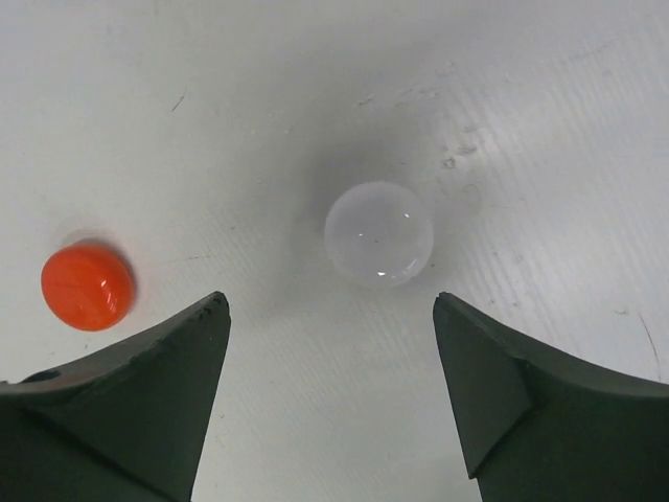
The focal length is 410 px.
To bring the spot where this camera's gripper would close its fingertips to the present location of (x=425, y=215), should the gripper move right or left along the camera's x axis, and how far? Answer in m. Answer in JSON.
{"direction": "right", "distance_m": 0.044}

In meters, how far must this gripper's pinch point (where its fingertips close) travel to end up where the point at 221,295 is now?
0.040

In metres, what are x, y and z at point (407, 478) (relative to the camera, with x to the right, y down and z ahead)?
(0.041, 0.130, 0.233)

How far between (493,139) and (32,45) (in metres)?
0.227

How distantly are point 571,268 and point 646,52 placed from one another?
0.091 m

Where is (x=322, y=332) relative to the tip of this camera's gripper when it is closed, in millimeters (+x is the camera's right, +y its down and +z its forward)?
(-6, 24, 67)

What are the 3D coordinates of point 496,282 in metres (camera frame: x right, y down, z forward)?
(0.076, 0.014, 0.194)

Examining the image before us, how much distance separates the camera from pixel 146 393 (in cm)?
8.5

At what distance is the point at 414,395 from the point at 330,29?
184 millimetres

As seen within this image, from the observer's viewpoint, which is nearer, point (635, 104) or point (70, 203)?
point (635, 104)

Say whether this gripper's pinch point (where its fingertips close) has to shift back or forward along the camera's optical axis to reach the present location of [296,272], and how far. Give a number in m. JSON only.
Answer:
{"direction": "forward", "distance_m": 0.060}

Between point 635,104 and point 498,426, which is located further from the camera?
point 635,104

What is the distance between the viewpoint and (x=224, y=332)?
0.146 metres

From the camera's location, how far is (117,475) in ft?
0.243

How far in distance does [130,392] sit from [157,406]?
1.4 cm

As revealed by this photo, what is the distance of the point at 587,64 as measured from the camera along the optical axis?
0.163m

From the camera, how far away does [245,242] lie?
210 mm

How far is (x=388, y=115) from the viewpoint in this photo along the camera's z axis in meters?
0.182

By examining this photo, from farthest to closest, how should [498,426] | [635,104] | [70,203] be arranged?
[70,203], [635,104], [498,426]

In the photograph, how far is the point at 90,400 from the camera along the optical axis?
6.5 centimetres

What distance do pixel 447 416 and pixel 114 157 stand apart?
0.223 meters

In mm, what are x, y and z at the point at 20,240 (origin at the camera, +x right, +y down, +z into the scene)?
(-183, -8, 233)

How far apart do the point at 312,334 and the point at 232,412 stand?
75 millimetres

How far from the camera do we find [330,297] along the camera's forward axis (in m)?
0.210

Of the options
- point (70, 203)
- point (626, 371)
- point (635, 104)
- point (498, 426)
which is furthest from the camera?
point (70, 203)

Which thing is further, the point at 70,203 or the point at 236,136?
the point at 70,203

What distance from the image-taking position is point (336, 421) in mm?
231
